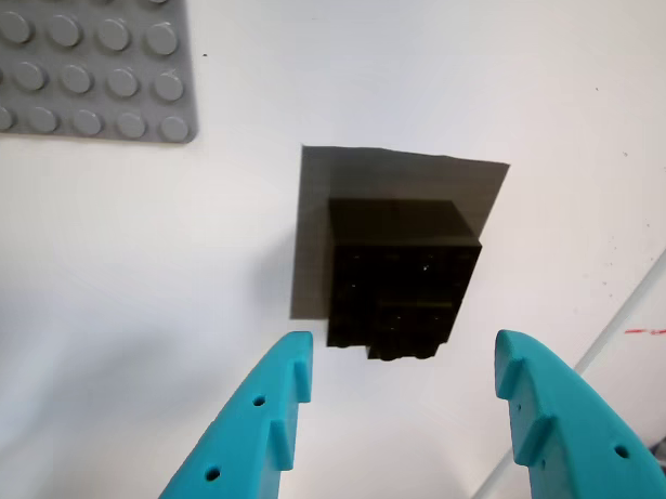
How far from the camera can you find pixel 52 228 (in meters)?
0.088

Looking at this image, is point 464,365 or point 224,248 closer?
point 224,248

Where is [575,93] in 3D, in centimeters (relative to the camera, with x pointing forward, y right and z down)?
(8.1, 5.2, -3.4)

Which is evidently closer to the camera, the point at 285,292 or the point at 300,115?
the point at 300,115

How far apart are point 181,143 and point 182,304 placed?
48 millimetres

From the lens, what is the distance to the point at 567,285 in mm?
118

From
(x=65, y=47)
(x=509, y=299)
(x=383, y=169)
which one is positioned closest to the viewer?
(x=65, y=47)

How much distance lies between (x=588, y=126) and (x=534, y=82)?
19 millimetres

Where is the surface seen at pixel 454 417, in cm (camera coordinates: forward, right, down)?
(16.2, 5.2, 7.1)

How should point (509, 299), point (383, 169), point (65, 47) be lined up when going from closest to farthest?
1. point (65, 47)
2. point (383, 169)
3. point (509, 299)

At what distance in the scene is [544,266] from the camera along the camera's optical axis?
0.368 ft

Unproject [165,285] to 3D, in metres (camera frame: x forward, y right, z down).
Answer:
(0.101, -0.045, 0.009)

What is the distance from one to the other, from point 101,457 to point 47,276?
99mm

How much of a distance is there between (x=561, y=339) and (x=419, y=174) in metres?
0.092

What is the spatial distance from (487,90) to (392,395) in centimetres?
11.3

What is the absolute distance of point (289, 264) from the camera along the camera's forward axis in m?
0.101

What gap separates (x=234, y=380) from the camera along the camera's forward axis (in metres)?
0.130

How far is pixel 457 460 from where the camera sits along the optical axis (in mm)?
189

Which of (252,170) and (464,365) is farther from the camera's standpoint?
(464,365)

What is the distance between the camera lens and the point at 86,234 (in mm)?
89

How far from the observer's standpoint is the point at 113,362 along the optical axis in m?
0.118

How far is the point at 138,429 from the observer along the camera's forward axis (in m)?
0.144

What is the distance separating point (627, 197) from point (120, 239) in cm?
13.0
